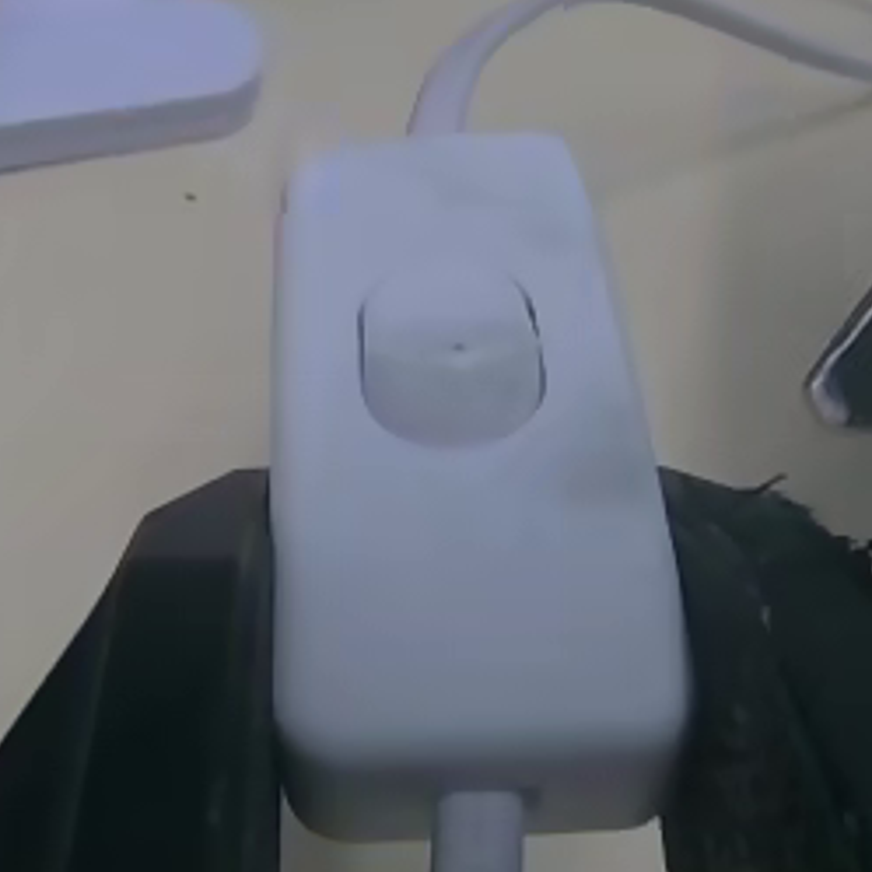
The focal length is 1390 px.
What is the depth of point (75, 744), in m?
0.067
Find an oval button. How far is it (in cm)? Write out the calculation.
Position in the image: (453, 358)
Edges: (362, 360), (541, 360)
Span in the image = 541 − 362 = 179 px
Physical span ≈ 1.1 cm
Distance = focal length × physical span ÷ span in the image = 1390 × 1.1 ÷ 179 = 8.5 cm
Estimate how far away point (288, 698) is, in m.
0.076
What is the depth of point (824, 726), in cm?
6.5
